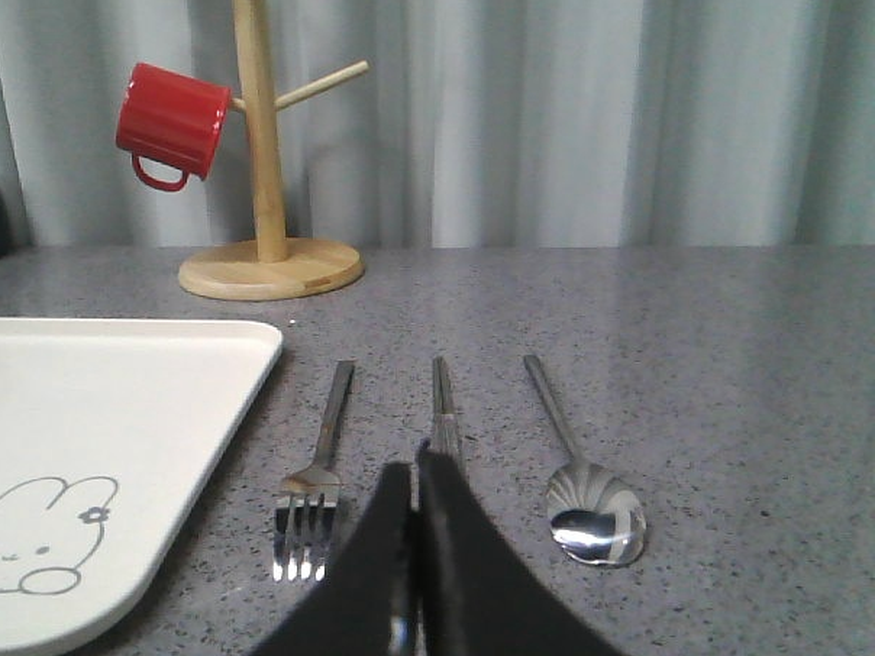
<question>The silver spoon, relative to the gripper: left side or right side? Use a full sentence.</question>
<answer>To grasp the silver spoon, the jaws have to slide right.</answer>
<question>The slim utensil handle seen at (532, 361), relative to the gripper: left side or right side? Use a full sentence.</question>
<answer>To grasp the slim utensil handle seen at (532, 361), the jaws have to slide right.</answer>
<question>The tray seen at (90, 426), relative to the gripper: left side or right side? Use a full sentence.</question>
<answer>To grasp the tray, the jaws have to slide left.</answer>
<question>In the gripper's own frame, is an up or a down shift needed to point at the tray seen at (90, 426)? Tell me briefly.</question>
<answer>Go down.</answer>
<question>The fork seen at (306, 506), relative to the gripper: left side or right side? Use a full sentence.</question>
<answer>To grasp the fork seen at (306, 506), the jaws have to slide left.</answer>
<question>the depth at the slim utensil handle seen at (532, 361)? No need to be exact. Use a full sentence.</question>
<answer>The camera depth at the slim utensil handle seen at (532, 361) is 42 centimeters.</answer>
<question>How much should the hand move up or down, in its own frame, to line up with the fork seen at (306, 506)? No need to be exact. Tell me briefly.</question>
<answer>Shift 9 centimeters down.</answer>
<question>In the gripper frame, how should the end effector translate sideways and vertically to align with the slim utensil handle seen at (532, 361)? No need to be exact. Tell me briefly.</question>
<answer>The gripper should go 7 centimeters right and 10 centimeters down.</answer>
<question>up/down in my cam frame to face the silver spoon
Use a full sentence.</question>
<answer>In the wrist camera frame, the gripper points at the silver spoon by going down.</answer>
